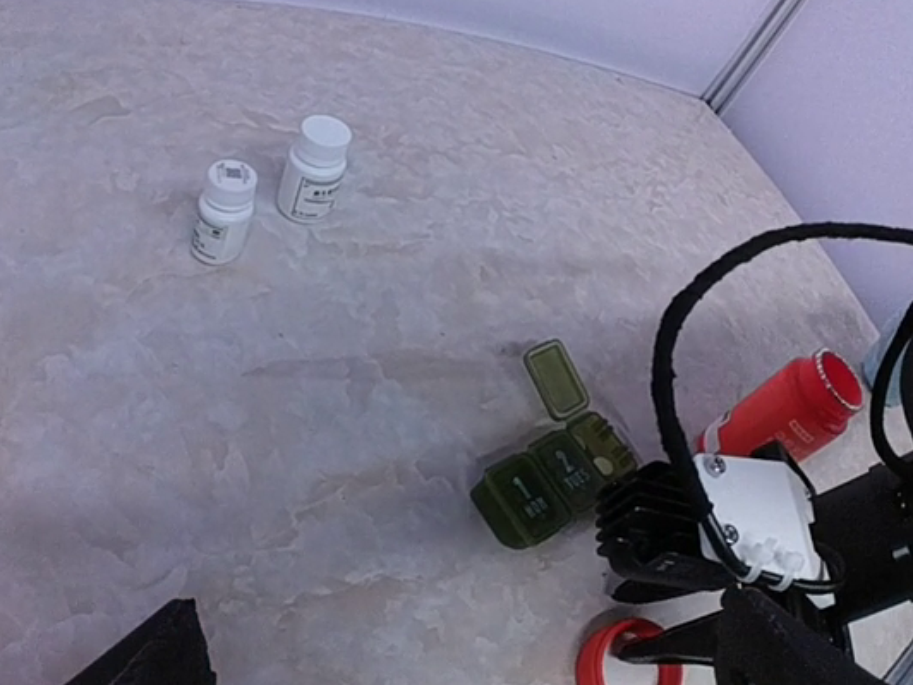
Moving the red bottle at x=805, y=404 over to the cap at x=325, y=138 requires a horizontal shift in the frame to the left.
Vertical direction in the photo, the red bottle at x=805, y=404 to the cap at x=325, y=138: up.
